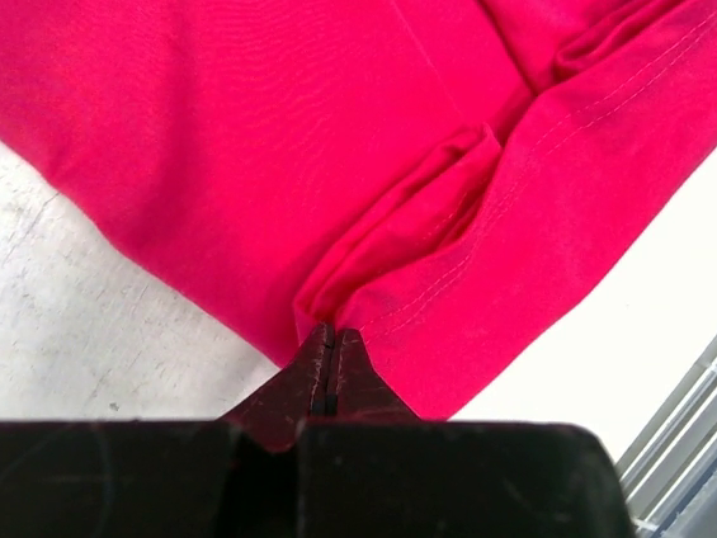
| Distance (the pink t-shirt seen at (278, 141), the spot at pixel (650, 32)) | 13.0 centimetres |
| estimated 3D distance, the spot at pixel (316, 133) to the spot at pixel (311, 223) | 2.9 centimetres |
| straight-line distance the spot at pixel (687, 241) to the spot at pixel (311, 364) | 20.6 centimetres |
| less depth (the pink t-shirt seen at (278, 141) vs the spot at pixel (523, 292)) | the pink t-shirt seen at (278, 141) |
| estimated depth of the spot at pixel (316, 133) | 15.7 centimetres |
